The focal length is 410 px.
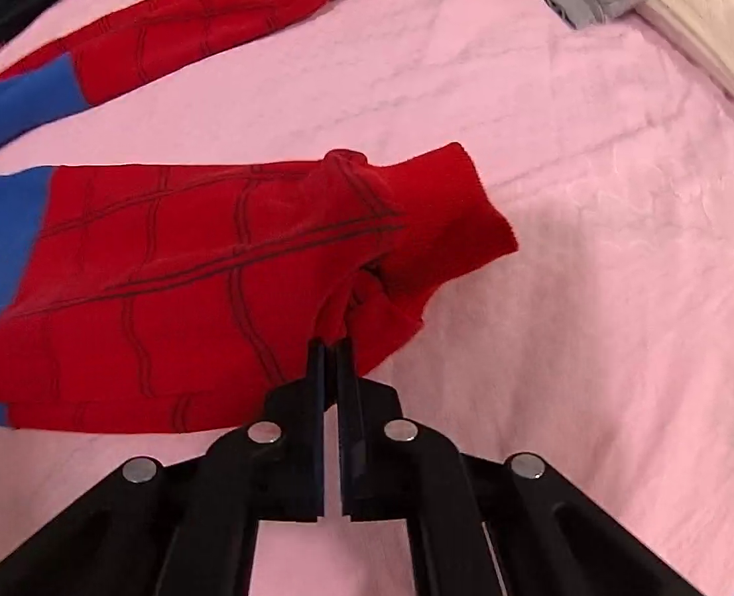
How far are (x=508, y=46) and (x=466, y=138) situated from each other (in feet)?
0.33

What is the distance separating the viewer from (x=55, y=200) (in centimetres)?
17.3

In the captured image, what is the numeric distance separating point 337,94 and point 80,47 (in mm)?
195

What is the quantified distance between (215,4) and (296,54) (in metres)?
0.09

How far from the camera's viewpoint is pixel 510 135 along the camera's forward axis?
189mm

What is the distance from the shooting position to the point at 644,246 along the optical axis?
0.16 meters

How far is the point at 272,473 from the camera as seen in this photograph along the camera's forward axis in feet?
0.24

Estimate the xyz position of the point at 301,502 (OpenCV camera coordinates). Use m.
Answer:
(-0.011, 0.039, 0.069)

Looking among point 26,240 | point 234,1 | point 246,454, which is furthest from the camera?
point 234,1

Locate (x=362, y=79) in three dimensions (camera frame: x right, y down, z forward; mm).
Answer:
(-1, -121, 204)

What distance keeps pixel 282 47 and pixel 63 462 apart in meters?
0.26

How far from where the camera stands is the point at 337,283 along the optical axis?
12.2cm

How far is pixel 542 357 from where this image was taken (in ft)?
0.47

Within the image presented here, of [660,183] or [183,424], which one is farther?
[660,183]

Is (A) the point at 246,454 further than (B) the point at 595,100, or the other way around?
(B) the point at 595,100

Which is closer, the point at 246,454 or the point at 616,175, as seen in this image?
the point at 246,454

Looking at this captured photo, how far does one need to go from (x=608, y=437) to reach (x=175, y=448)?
0.528ft

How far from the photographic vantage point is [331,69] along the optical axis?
207mm

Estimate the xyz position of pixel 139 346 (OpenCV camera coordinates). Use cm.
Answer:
(-8.1, 2.0, 13.0)

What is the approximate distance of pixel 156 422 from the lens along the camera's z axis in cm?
13.5

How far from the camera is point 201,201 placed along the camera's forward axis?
0.15m

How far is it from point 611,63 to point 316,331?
11.27 inches

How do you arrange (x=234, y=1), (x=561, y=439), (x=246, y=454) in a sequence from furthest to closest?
(x=234, y=1), (x=561, y=439), (x=246, y=454)
